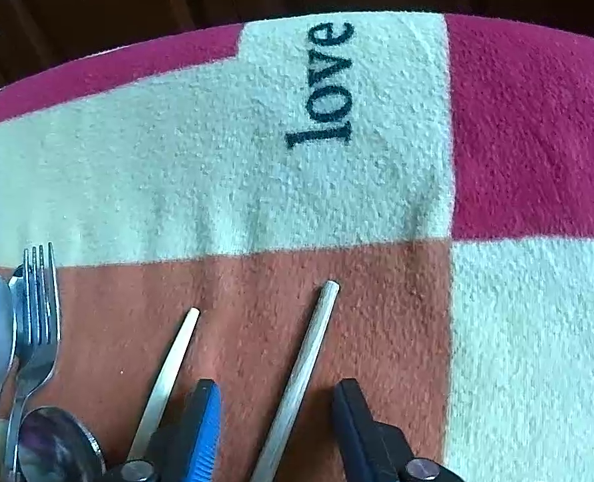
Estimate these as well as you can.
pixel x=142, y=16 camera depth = 517 millimeters
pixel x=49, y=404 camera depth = 129 millimeters
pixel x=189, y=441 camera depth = 84 millimeters
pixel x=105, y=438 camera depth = 121 millimeters
